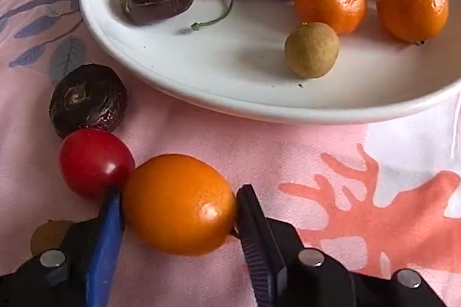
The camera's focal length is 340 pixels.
Okay, so there's the orange fruit at 180,205. Is the white plate at 228,67 farther from the camera than that, or closer?
farther
Taking the dark fruit at 88,96 as the reference point, is the white plate at 228,67 to the right or to the left in the picture?
right
The orange fruit at 180,205 is the target. Which way does the dark fruit at 88,96 have to move in the image to reach it, right or left?
right
The direction from the orange fruit at 180,205 to the white plate at 228,67 in the image: down or up?
up
Tell me whether the dark fruit at 88,96 needs to go down or up in the image to reach the orange fruit at 180,205.
down
Is the orange fruit at 180,205 over 1 inch across?
Yes.
